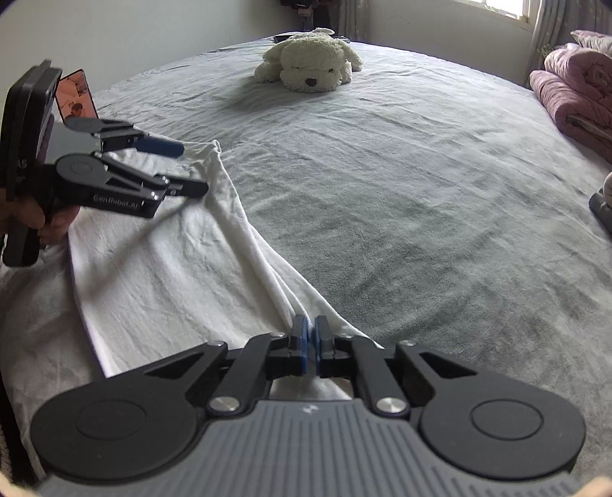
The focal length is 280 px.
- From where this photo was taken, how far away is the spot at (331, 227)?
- approximately 0.22 m
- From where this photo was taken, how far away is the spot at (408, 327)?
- approximately 0.16 m
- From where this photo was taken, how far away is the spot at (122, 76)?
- approximately 1.25 m
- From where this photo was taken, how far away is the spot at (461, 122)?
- approximately 0.39 m
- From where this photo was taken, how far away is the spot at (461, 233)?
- approximately 0.21 m
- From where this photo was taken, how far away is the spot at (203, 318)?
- approximately 0.16 m
